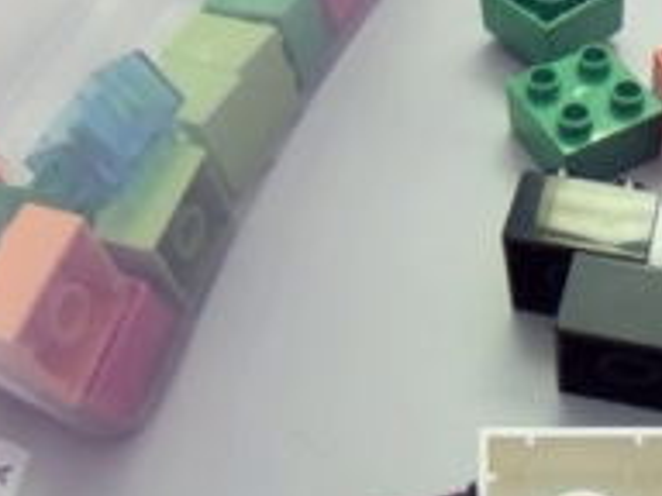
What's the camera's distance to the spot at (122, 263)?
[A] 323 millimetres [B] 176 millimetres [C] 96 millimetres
B
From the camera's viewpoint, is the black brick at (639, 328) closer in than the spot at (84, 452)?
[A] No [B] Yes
B
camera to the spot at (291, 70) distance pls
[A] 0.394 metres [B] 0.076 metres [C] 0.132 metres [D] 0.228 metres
D
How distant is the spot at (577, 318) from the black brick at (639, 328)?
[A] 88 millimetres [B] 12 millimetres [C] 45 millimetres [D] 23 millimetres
B
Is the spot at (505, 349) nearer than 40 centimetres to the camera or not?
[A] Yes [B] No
A
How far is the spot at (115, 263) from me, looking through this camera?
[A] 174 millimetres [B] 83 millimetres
A
